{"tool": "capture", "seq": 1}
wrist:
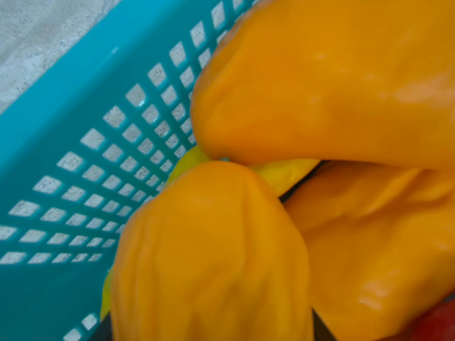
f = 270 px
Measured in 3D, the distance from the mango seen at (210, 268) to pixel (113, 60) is 7 cm.
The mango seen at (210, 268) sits 7 cm from the camera.
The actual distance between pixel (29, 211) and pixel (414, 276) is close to 15 cm.
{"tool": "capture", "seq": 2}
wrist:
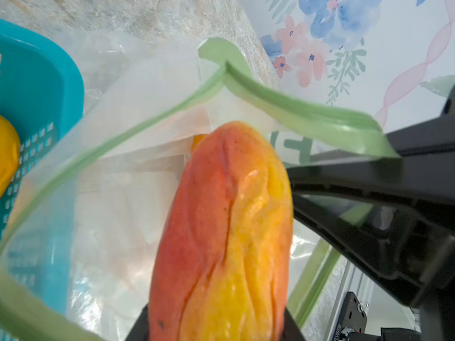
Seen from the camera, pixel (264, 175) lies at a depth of 8 cm.
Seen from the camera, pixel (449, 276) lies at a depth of 10 cm.
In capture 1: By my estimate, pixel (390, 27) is 8 cm from the camera.
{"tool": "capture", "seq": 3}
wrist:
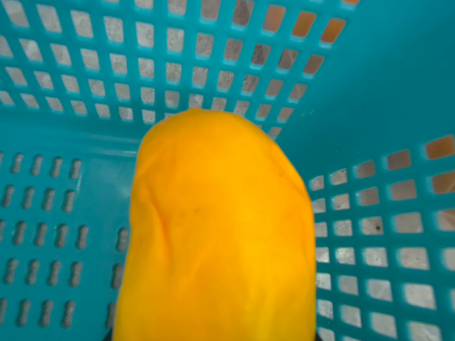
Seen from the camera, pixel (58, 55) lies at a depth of 11 cm.
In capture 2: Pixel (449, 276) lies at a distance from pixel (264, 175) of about 8 cm.
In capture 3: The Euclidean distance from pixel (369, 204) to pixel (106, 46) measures 12 cm.
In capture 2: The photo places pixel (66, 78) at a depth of 18 cm.
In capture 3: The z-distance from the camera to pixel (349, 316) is 12 cm.
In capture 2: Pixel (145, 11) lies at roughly 38 cm from the camera.
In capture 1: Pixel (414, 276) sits 11 cm from the camera.
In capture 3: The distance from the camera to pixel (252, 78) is 11 cm.
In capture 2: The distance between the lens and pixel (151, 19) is 38 cm.
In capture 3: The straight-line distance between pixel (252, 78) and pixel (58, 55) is 8 cm.
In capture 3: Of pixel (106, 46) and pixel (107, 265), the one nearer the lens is pixel (106, 46).
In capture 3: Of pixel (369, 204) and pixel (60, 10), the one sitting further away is pixel (369, 204).
